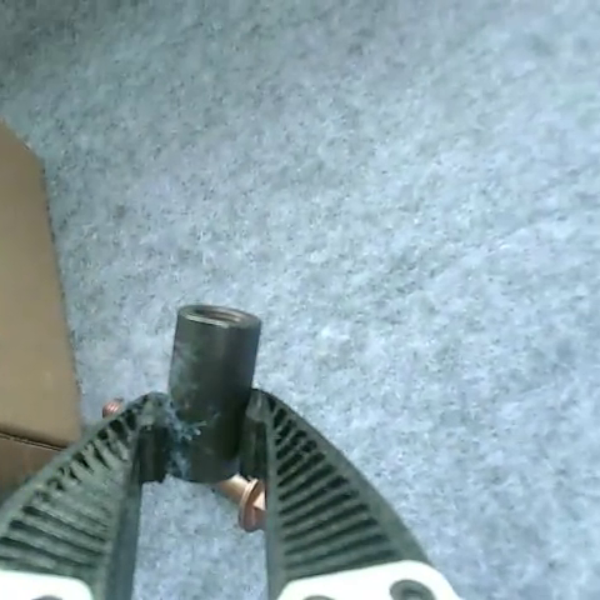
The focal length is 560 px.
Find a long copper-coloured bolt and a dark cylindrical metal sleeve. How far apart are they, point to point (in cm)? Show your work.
Long copper-coloured bolt: pixel (245, 493), depth: about 15.7 cm
Dark cylindrical metal sleeve: pixel (215, 349), depth: about 10.7 cm
Gap in the image plane: about 4.5 cm
Depth gap = 15.7 - 10.7 = 5.0 cm
Total distance = sqrt(gap in the image plane^2 + depth gap^2) = sqrt(4.5^2 + 5.0^2) = 6.7 cm
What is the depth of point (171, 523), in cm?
17.8
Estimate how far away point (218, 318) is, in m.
0.110
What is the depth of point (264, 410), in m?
0.115
